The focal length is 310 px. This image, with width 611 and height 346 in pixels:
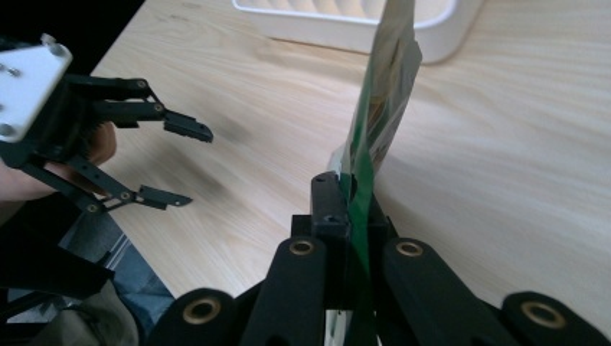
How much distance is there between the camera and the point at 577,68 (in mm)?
201

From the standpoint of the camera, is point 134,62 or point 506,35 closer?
point 506,35

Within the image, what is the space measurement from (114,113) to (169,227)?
0.124m

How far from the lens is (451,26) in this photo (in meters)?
0.208

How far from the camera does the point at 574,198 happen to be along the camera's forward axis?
17.7 centimetres

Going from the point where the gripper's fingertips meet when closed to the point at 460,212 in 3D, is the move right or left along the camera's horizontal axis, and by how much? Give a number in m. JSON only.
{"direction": "right", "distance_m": 0.091}

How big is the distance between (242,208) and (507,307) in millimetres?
242

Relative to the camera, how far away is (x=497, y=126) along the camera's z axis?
21.0 cm

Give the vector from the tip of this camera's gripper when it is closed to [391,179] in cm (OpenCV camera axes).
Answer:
(5.4, -0.2, 11.6)

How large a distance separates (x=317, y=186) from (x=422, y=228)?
0.128 m

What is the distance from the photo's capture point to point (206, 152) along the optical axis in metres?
0.327

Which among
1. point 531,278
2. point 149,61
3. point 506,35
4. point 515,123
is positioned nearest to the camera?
point 531,278

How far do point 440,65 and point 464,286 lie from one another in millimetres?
228

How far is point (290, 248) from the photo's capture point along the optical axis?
0.072m

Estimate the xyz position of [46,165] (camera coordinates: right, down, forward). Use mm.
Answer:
(-186, -6, 224)

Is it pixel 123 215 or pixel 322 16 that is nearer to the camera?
pixel 322 16

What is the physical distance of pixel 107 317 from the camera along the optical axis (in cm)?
38.7

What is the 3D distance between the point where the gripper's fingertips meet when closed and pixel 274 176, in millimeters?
168

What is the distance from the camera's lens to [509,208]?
18.9 cm

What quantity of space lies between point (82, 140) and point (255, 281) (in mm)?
169

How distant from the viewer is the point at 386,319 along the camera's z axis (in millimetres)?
68

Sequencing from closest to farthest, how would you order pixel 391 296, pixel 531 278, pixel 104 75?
pixel 391 296 → pixel 531 278 → pixel 104 75

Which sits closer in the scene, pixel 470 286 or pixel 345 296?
pixel 345 296

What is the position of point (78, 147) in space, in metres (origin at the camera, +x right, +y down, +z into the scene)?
(-0.167, -0.018, 0.229)

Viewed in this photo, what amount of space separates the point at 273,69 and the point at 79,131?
18.3 cm

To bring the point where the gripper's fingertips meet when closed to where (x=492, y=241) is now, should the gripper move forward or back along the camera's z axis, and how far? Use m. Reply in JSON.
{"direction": "forward", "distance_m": 0.074}

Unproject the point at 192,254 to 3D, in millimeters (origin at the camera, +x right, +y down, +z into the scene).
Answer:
(-103, 75, 285)
